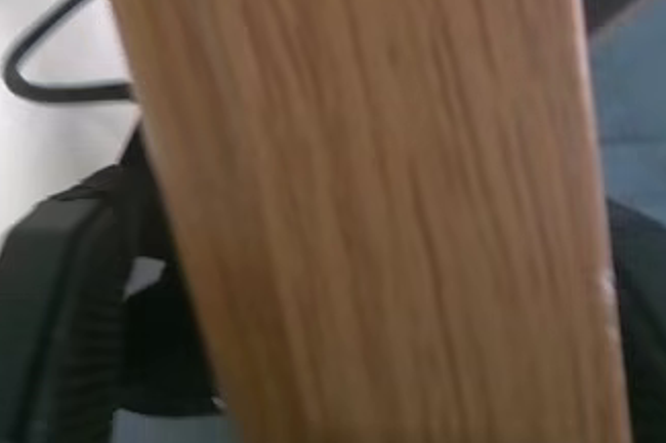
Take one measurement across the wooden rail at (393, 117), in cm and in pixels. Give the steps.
Real span ≈ 3.6 cm
Endpoints: (148, 145), (589, 95)
Span in the image = √((589 − 148)² + (145 − 95)²) = 444 px
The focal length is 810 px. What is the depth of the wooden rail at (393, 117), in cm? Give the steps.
Depth = focal length × real span ÷ span in the image = 810 × 3.6 ÷ 444 = 6.6 cm
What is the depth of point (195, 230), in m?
0.068
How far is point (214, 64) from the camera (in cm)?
6.7
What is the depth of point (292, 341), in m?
0.068
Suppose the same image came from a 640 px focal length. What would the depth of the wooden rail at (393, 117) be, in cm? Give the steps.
Depth = focal length × real span ÷ span in the image = 640 × 3.6 ÷ 444 = 5.2 cm
